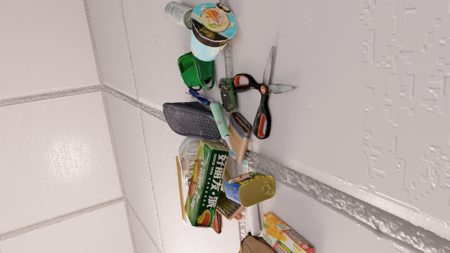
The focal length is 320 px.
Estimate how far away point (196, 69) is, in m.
0.914
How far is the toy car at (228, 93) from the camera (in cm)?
84.5
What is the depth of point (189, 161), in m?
1.060
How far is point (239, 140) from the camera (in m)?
0.840
